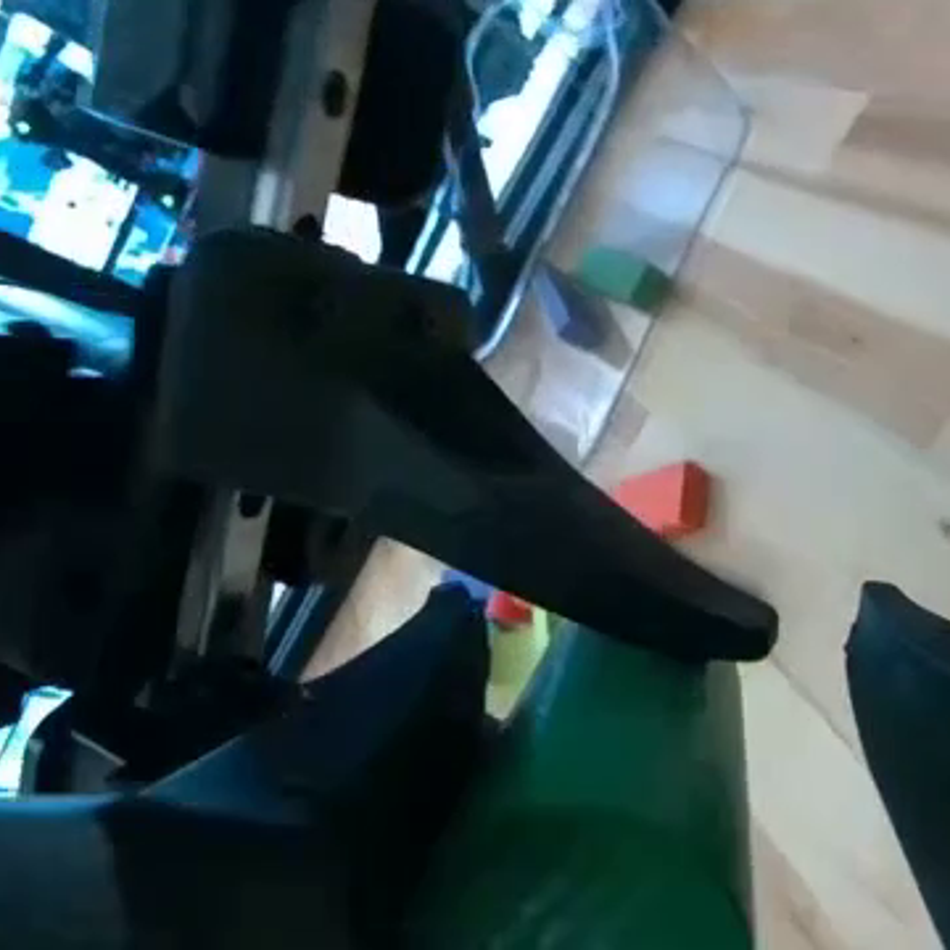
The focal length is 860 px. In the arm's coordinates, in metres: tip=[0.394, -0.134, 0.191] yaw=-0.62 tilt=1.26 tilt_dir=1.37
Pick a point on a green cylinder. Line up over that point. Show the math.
Green cylinder: pixel (592, 853)
Spot straight below the gripper: (665, 631)
Gap right in the picture ≈ 0.005 m, after correcting for the viewing angle (in raw pixels, the point is left of the landing spot)
Gap up in the picture ≈ -0.032 m
Picture right, in the arm's axes = (cos(yaw), sin(yaw)) = (cos(-0.62), sin(-0.62)) = (0.814, -0.581)
Picture up, in the arm's axes = (-sin(yaw), cos(yaw)) = (0.581, 0.814)
Move = gap right × picture right + gap up × picture up = 0.005 × (0.814, -0.581) + (-0.032) × (0.581, 0.814) = (-0.015, -0.029) m
Target = tip + move = (0.394, -0.134) + (-0.015, -0.029) = (0.379, -0.163) m
Length of the move = √((-0.015)² + (-0.029)²) = 0.033 m
Lined up already (within 0.02 m)? 0.033 ≥ 0.02, so no
